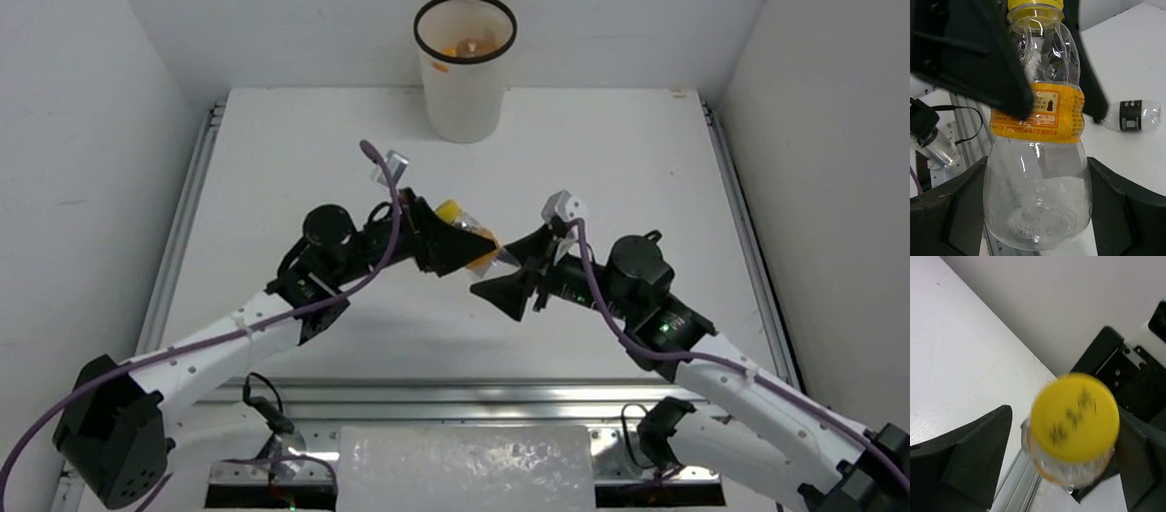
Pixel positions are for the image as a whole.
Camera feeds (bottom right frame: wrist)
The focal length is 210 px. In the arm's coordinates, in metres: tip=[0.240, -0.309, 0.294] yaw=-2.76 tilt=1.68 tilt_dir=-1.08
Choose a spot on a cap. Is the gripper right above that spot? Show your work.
Cap: at (1075, 416)
Spot straight below the gripper: (919, 511)
Offset right in the image ~ -0.019 m (measured in the arm's xy plane; from this camera angle, the point appears right of the landing spot)
Offset up in the image ~ -0.037 m (measured in the arm's xy plane; from this camera angle, the point appears above the landing spot)
Image right, in the arm's axes = (cos(yaw), sin(yaw)) = (cos(-2.76), sin(-2.76)) = (-0.928, -0.372)
Image up, in the arm's axes = (-sin(yaw), cos(yaw)) = (0.372, -0.928)
Move = offset right * image right + offset up * image up = -0.019 * (-0.928, -0.372) + (-0.037) * (0.372, -0.928) = (0.004, 0.041) m
New position = tip + move = (0.240, -0.309) + (0.004, 0.041) = (0.244, -0.268) m
Distance to move = sqrt(0.004**2 + 0.041**2) = 0.041 m
Lined up (within 0.02 m)? 0.041 >= 0.02, so no
